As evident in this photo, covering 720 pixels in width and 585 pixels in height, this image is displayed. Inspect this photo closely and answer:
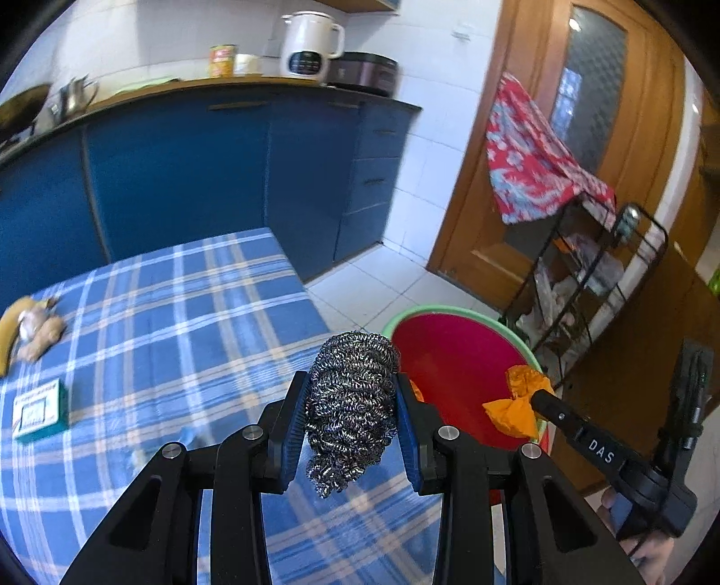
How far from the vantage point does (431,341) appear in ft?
1.360

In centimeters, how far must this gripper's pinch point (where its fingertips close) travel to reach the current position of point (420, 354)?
33.1

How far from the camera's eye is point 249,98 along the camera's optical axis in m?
0.498

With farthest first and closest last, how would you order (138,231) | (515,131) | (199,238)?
(515,131) > (199,238) > (138,231)

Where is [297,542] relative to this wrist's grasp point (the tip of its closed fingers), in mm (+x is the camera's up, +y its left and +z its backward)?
(-126, 38, -6)

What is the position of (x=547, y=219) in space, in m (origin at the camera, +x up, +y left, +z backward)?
(0.368, -0.811, -0.911)

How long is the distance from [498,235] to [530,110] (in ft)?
1.954

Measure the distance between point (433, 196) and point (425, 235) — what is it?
0.212 meters

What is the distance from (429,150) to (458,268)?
1.975ft

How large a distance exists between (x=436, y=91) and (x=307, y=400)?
4.427ft

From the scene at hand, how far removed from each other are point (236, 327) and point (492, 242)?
120.9 centimetres

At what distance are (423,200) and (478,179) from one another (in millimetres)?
310

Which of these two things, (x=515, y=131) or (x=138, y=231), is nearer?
(x=138, y=231)

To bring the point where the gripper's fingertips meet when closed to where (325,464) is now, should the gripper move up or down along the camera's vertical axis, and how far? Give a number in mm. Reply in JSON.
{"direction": "down", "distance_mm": 28}

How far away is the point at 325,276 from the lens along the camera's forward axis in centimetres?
124.4

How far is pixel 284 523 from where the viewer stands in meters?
0.146

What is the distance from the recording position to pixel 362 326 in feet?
3.509

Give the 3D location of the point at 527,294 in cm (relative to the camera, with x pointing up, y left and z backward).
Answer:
(6.2, -79.9, -109.7)

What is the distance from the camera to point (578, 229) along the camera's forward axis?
2.729 feet

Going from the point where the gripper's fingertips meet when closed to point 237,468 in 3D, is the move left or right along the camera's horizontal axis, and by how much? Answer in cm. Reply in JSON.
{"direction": "left", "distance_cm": 3.1}

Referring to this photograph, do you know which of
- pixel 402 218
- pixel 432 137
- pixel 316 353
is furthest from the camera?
pixel 402 218

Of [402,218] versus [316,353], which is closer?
[316,353]

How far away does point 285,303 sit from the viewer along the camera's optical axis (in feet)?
0.999

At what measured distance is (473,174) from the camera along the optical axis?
3.381 ft

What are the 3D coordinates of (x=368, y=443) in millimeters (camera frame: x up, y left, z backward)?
(-53, -6, -99)

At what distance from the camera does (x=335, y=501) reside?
165mm
